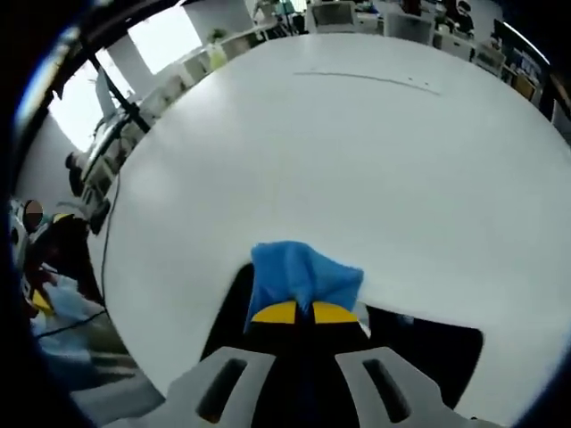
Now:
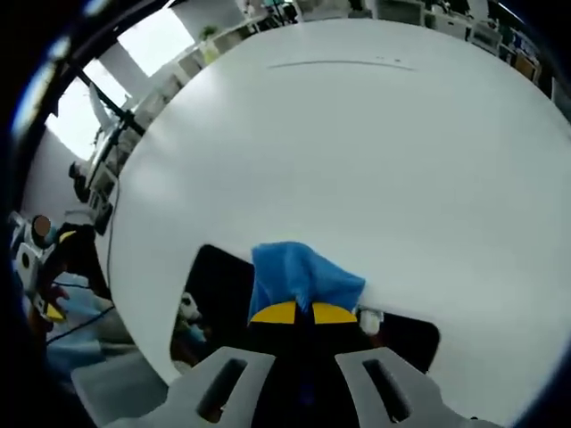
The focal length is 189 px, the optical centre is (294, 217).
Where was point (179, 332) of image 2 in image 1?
hidden
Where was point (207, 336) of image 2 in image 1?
hidden
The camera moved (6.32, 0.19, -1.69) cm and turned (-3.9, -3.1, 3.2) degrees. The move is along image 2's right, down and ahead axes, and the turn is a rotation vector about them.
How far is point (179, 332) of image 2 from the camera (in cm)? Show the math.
Same point in image 1: hidden, so can't triangulate
Depth by eye ≈ 14.7 cm
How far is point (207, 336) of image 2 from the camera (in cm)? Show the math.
Same point in image 1: hidden, so can't triangulate
Depth by eye ≈ 13.8 cm
